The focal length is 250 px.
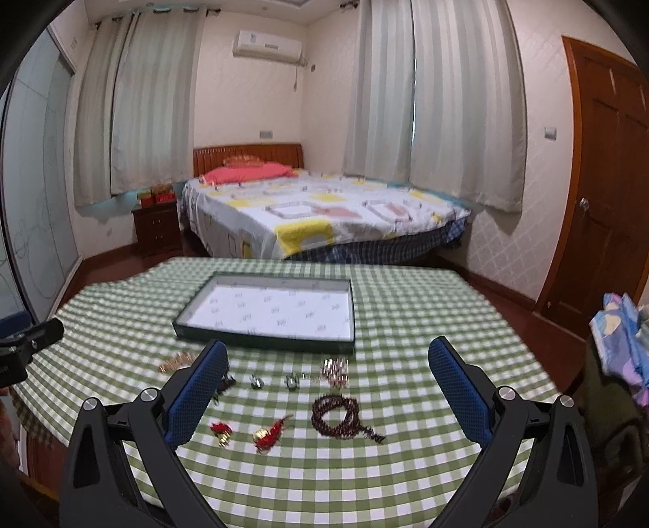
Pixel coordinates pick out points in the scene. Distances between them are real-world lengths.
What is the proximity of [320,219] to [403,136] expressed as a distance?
1380 mm

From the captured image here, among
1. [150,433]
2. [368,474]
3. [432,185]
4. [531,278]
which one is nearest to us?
[150,433]

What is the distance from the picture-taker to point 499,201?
4.268ft

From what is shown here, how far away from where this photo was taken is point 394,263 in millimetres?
1215

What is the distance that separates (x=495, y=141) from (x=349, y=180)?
1359 millimetres

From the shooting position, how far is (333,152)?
252.8 cm

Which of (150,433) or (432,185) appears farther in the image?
(432,185)

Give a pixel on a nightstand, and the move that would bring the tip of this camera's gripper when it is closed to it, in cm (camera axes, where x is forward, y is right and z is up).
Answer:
(158, 228), offset (176.6, -156.5, 44.5)

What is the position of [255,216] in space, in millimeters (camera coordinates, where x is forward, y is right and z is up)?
(885, -268, 206)

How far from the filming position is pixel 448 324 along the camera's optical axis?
46.4cm

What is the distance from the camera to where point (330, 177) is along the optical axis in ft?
7.681

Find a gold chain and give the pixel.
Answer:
(175, 362)

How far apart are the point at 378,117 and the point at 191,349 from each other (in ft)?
7.118

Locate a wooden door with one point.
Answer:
[609, 183]

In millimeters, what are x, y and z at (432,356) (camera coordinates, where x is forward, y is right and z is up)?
(109, 51, -41)

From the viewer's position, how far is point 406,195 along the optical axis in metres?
1.588

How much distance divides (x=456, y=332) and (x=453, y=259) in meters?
1.529

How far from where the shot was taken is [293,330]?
0.443 metres

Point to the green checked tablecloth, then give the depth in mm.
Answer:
(406,309), 515 mm

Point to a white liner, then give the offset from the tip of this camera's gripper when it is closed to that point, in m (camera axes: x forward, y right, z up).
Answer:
[270,310], offset (0.369, -0.118, -0.042)

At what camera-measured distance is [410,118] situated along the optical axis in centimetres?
164.7

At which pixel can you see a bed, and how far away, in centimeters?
(316,215), 92.1 centimeters

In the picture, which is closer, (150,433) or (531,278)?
(150,433)
